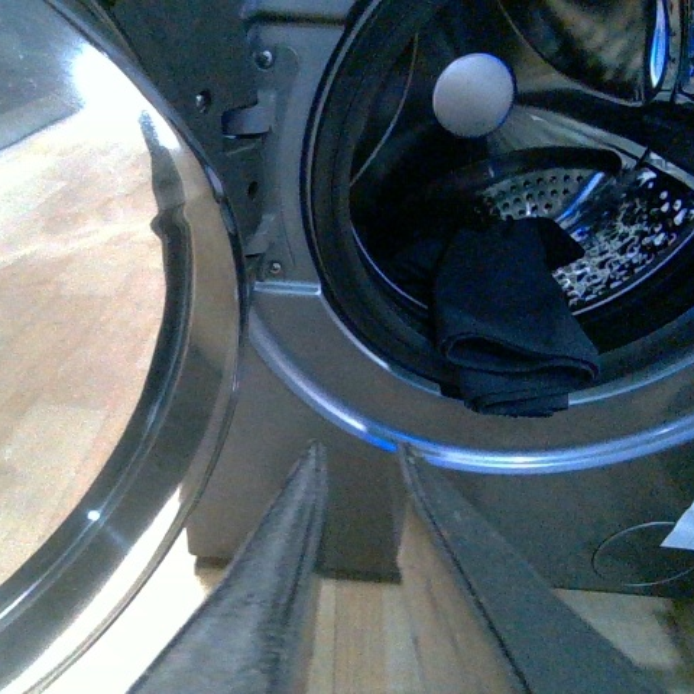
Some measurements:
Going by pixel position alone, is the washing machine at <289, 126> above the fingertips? yes
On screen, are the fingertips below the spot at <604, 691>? no
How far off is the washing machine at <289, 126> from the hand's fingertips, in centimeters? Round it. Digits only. 33
